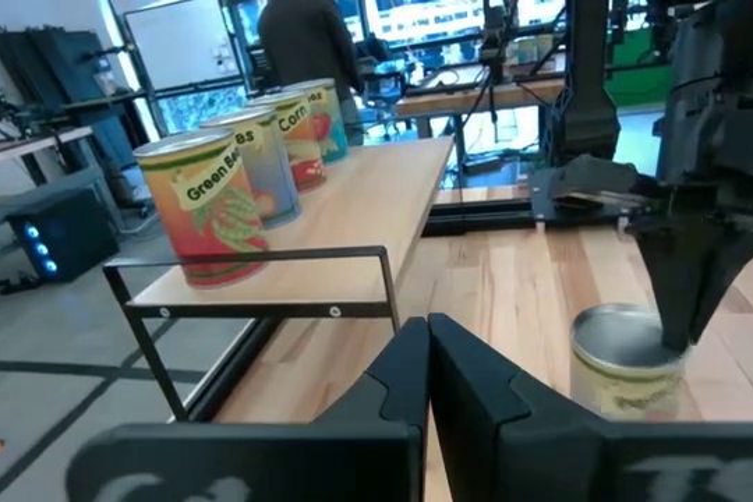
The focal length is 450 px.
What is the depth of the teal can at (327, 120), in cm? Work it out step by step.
Real span ≈ 10.1 cm
Endpoints: (307, 81), (346, 155)
Span in pixels = √((346 − 307)² + (155 − 81)²) = 84 px
Distance = focal length × real span / span in pixels = 450 × 10.1 / 84 = 54.1 cm
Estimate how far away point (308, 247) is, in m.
0.356
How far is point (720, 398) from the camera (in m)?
0.346
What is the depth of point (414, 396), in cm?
6.6
